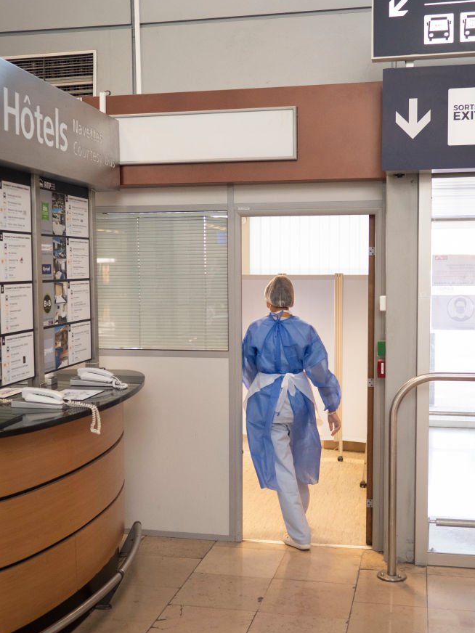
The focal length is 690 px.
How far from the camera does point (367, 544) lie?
4.07m

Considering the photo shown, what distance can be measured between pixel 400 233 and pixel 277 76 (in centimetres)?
142

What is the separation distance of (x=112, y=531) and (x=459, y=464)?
191 centimetres

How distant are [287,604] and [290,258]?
402cm

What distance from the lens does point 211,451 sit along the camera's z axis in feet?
13.6

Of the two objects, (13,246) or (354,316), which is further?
(354,316)

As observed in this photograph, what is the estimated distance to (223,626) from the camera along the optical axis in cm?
312

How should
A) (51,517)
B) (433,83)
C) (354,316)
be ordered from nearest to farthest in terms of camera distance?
(51,517)
(433,83)
(354,316)

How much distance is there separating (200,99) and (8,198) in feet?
4.47

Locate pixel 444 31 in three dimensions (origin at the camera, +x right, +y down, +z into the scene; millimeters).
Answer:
(1041, -1437, 3430)

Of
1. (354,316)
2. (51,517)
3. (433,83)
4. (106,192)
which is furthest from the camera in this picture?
(354,316)

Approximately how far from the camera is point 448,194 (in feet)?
12.6

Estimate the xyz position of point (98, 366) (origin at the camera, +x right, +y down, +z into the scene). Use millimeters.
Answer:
(-802, 290, 3955)

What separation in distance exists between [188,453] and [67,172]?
1.83 metres

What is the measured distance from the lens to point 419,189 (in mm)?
3695

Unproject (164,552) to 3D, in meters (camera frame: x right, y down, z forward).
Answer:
(-0.42, 1.36, 3.98)

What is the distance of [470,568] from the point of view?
375 cm

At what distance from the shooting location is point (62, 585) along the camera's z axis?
2914mm

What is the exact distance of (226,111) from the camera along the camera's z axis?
3.80 meters

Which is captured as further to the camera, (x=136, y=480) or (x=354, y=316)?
(x=354, y=316)

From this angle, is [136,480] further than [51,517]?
Yes

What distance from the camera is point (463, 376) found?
3560mm

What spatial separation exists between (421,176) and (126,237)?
5.81ft
